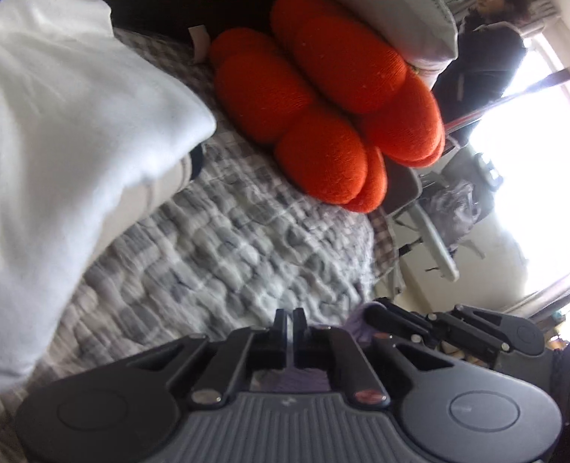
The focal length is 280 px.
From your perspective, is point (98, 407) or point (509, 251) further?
point (509, 251)

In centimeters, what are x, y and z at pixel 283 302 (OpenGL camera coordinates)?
(-0.1, -5.3, -20.4)

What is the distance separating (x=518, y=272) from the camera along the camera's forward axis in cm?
177.4

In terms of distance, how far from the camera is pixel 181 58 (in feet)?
0.987

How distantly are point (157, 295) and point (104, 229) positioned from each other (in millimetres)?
50

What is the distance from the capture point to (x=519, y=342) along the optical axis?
0.447 ft

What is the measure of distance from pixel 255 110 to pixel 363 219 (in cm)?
32.1

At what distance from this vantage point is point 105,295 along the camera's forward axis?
11.1 cm

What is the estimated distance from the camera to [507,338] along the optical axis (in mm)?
142

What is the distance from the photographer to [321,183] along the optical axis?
12.72 inches

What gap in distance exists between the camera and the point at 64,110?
0.074 m

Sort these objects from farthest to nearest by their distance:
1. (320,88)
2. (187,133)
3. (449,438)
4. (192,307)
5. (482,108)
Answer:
1. (482,108)
2. (320,88)
3. (192,307)
4. (187,133)
5. (449,438)

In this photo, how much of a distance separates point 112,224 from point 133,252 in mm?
37

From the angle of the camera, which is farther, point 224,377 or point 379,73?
point 379,73

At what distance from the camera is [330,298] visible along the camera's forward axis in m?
0.246

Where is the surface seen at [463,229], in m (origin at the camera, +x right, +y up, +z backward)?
(0.993, 0.023, -1.334)

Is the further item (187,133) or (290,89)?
(290,89)

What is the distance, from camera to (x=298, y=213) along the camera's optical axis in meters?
0.310

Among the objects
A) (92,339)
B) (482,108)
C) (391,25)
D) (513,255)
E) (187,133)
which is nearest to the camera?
(92,339)

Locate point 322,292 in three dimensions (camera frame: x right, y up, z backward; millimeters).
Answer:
(33, -53, -243)

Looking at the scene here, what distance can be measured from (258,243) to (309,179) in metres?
0.130

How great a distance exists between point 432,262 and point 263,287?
2187 millimetres
